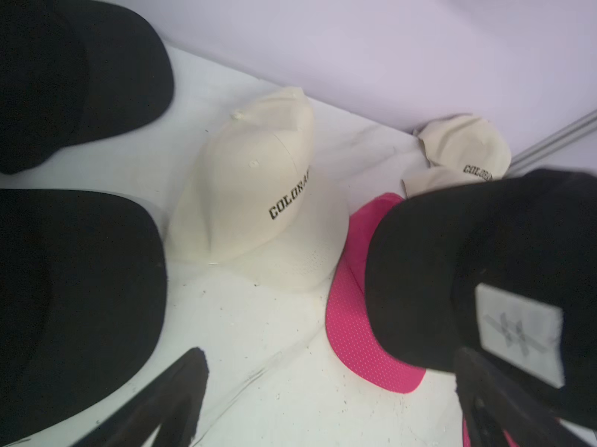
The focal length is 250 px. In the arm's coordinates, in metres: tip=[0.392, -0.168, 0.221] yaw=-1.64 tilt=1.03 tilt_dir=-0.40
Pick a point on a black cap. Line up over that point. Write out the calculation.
Black cap: at (77, 73)
Where the gripper would land: (240, 360)
Error right in the image: about -0.210 m
Error up in the image: about 0.251 m
Image right, in the arm's axes = (cos(yaw), sin(yaw)) = (cos(-1.64), sin(-1.64)) = (-0.069, -0.998)
Image up, in the arm's axes = (-sin(yaw), cos(yaw)) = (0.998, -0.069)
Move = error right * image right + error up * image up = -0.210 * (-0.069, -0.998) + 0.251 * (0.998, -0.069) = (0.265, 0.192) m
Target = tip + move = (0.392, -0.168) + (0.265, 0.192) = (0.657, 0.024) m
Distance to move = sqrt(0.265^2 + 0.192^2) = 0.327 m
Lined up before the move (within 0.02 m)? 0.327 >= 0.02, so no
